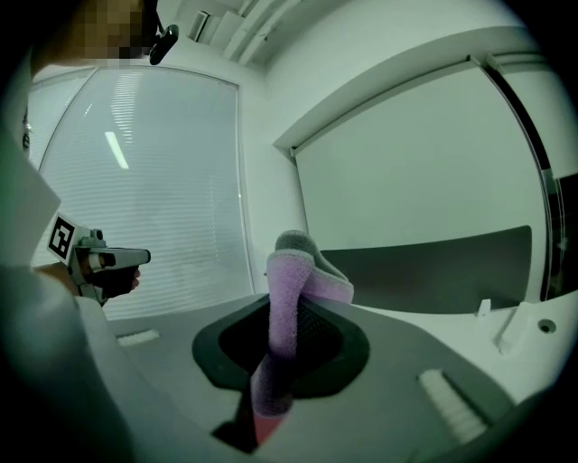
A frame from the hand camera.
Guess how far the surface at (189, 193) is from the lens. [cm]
57.1cm
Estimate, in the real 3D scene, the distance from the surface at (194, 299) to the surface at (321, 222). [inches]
31.6in
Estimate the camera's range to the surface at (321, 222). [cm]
84.3cm
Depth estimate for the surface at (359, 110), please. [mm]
567mm
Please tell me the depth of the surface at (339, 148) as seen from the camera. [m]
0.699m
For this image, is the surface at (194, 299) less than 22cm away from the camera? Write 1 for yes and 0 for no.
0
